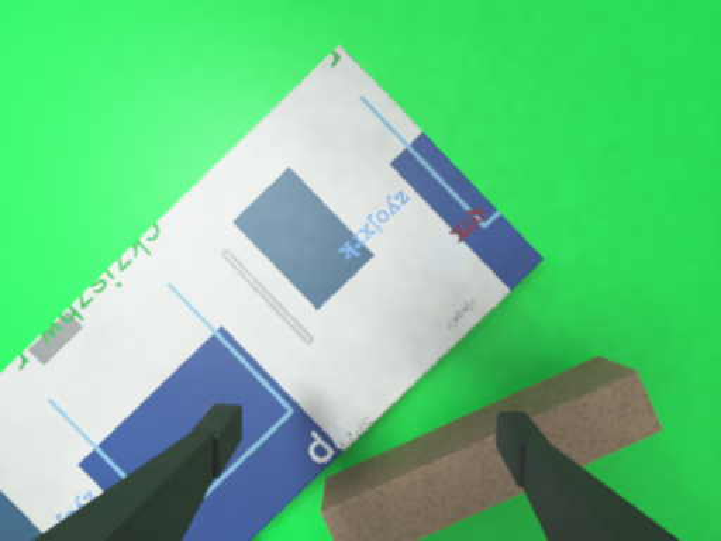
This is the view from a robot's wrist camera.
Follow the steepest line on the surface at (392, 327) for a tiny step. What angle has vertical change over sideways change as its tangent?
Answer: 0 degrees.
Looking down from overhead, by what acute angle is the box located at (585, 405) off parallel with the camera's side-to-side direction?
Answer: 24 degrees.
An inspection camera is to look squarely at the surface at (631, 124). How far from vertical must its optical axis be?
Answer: 0 degrees.
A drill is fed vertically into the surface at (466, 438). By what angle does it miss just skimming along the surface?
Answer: 1 degree.
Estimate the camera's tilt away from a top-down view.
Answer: 1 degree.
